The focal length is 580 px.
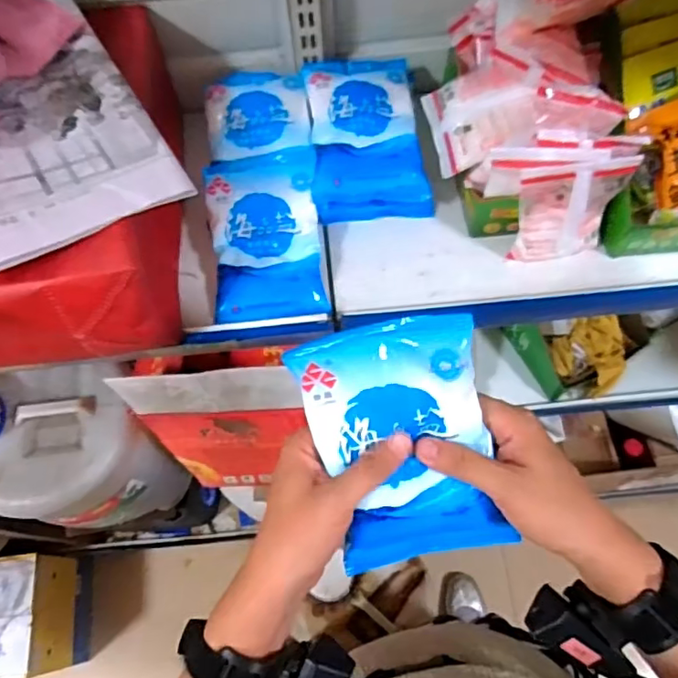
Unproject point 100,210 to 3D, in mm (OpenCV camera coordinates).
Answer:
(-187, -100, 449)

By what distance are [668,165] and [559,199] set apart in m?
0.128

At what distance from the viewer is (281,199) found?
0.567m

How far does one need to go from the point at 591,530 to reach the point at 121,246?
1.249 ft

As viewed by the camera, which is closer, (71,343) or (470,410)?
(470,410)

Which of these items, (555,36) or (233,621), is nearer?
(233,621)

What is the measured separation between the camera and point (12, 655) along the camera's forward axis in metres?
1.114

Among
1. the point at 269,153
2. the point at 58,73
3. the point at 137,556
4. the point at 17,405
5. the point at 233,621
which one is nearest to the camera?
the point at 233,621

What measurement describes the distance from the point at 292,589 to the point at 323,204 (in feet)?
1.220

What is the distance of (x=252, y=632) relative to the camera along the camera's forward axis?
1.121ft

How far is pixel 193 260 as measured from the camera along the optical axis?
600 millimetres

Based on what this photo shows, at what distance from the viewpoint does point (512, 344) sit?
0.934m

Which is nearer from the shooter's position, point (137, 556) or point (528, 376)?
point (528, 376)

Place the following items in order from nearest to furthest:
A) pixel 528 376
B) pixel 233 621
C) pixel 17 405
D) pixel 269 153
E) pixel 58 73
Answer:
pixel 233 621 → pixel 58 73 → pixel 269 153 → pixel 17 405 → pixel 528 376

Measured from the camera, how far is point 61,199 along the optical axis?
44.9 cm

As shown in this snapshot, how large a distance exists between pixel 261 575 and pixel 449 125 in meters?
0.447

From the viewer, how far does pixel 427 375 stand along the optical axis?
340mm

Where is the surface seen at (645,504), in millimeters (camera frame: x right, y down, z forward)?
(816, 441, 1529)

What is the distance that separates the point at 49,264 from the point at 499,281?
1.323 feet

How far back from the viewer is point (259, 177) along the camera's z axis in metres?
0.568

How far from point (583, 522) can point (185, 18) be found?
1.938ft

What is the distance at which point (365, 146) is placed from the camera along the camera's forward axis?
1.891 ft

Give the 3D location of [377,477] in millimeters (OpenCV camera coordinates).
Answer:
(23, 84, 347)
